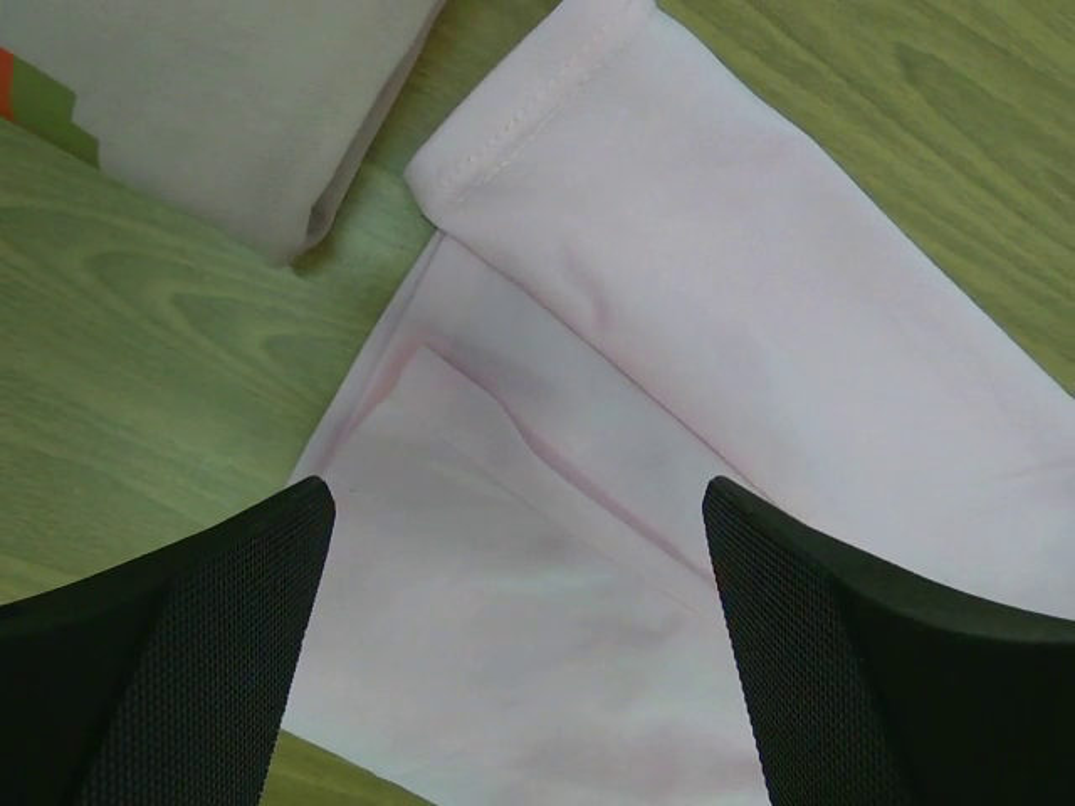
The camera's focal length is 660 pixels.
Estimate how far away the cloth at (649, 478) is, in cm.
22.1
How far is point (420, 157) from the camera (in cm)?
18.2
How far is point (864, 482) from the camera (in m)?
0.232
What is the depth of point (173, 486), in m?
0.195
